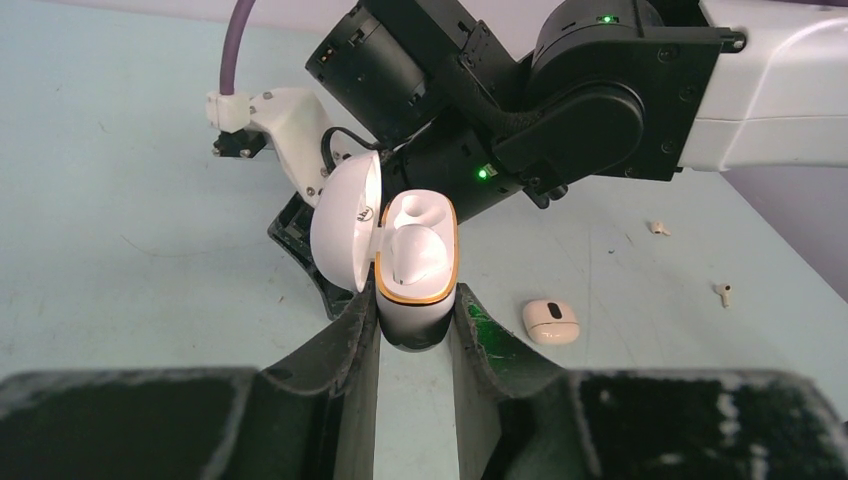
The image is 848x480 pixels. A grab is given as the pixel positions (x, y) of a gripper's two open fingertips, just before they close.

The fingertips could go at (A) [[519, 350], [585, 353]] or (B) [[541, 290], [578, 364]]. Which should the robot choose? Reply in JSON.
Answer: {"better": "B", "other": "slips"}

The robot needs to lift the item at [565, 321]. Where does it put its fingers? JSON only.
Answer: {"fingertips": [[541, 291], [550, 366]]}

